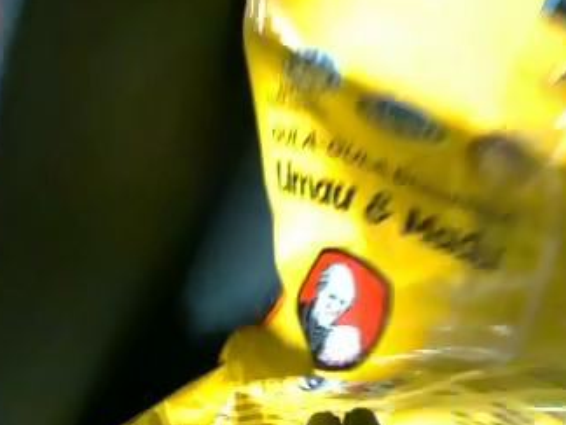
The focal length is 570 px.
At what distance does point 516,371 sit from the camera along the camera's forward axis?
0.307 feet

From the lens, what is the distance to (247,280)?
0.142 meters

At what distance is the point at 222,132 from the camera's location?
125 mm

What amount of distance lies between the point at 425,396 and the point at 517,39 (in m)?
0.063

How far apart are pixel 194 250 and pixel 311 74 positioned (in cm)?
5.7

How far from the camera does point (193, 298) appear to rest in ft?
0.479

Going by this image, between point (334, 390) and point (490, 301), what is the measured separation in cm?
3.2

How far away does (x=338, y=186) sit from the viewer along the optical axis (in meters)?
0.098

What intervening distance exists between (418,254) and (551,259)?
0.023m

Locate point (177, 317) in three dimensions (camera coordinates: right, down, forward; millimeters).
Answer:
(-27, 27, 147)

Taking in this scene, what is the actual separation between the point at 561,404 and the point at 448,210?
0.131 feet

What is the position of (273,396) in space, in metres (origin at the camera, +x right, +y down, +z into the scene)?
(-0.002, 0.034, 0.103)

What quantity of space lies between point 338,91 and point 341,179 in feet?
0.052

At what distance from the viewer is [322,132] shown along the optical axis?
9.8 cm

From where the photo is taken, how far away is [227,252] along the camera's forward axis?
0.465 ft

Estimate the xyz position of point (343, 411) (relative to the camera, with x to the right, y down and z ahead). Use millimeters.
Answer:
(11, 36, 101)

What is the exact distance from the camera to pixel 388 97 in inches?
3.93

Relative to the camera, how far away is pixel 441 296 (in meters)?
0.095
